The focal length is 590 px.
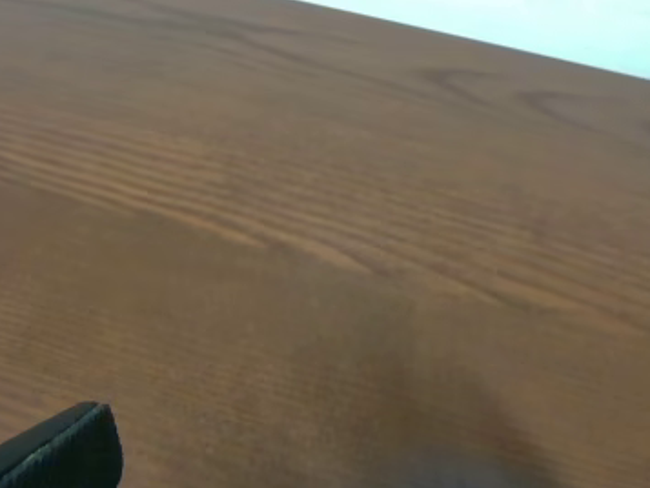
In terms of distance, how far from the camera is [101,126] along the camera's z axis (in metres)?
0.409

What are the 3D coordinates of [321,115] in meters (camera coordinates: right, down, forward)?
(-0.002, -0.097, 0.445)

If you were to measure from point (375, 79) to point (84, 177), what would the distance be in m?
0.248

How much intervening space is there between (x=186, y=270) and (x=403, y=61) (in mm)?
308

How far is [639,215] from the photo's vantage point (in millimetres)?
390

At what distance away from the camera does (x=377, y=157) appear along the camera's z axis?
0.411 m

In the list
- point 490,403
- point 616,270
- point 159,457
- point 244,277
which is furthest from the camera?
point 616,270

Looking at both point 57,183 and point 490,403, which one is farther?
point 57,183

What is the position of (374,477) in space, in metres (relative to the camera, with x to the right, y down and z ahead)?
(0.021, 0.096, 0.244)

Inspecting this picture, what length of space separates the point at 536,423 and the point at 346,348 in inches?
3.75

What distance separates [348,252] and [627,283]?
6.64 inches

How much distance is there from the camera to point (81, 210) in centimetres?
34.9

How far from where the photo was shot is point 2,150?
1.252ft

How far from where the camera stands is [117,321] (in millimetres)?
294

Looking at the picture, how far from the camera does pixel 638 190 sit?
0.412m

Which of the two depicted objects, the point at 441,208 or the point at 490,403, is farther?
the point at 441,208

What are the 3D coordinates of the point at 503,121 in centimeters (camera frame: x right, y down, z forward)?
(14.5, -10.0, 46.7)

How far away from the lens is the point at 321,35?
0.547 m

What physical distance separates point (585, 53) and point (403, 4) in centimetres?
19.4

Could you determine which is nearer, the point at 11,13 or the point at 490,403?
the point at 490,403

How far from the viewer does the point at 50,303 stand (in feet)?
0.979

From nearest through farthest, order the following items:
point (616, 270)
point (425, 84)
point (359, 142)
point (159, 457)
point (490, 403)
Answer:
point (159, 457), point (490, 403), point (616, 270), point (359, 142), point (425, 84)

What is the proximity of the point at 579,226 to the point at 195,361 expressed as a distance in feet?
0.835
